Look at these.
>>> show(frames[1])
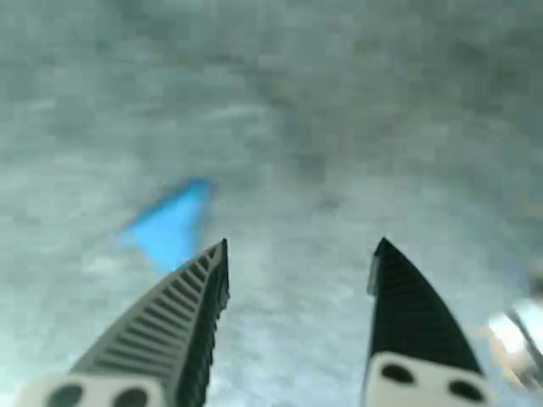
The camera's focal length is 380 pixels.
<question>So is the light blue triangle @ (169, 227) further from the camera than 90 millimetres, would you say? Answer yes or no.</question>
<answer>yes</answer>
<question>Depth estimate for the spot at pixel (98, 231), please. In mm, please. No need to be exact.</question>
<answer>about 155 millimetres</answer>
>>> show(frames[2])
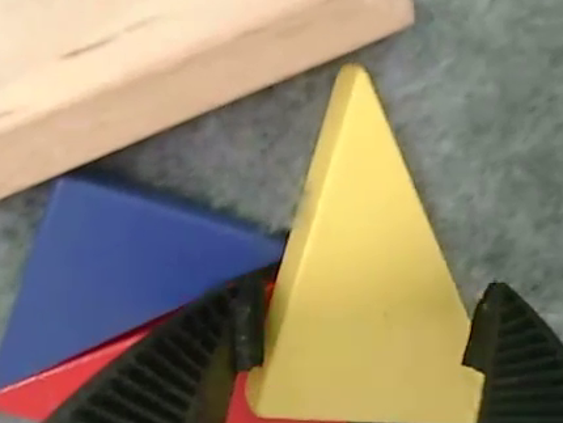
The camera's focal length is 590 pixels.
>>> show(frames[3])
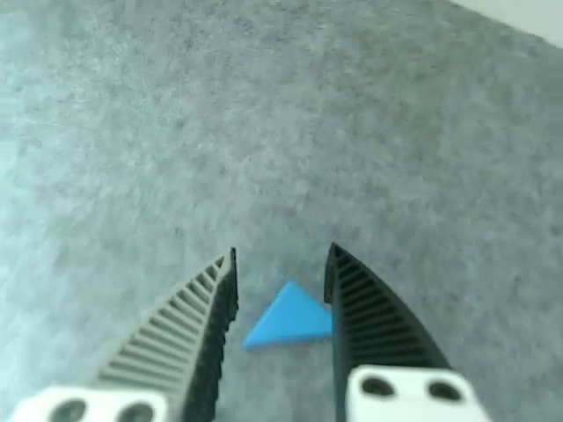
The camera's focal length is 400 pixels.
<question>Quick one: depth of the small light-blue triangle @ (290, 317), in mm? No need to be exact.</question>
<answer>about 179 millimetres</answer>
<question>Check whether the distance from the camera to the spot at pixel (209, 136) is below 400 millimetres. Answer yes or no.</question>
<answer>yes</answer>
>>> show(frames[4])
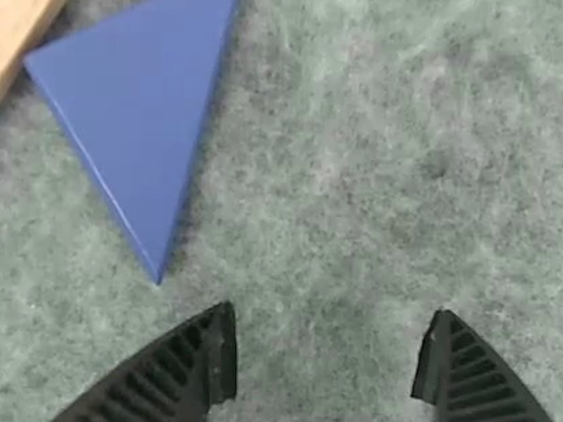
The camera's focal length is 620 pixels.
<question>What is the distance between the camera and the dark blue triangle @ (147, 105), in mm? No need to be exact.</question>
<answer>about 115 millimetres</answer>
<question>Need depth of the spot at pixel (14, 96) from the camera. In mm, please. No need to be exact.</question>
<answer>about 119 millimetres</answer>
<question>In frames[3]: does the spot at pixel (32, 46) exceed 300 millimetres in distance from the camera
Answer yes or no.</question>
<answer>no</answer>
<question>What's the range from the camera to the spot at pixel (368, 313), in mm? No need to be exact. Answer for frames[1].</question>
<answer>about 187 millimetres</answer>
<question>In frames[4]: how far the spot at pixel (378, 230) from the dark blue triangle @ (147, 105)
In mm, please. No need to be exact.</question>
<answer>about 56 millimetres</answer>
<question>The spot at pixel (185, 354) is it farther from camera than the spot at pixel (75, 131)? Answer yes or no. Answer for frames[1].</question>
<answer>no</answer>
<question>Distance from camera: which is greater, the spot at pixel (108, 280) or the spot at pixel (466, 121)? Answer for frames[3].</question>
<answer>the spot at pixel (466, 121)</answer>
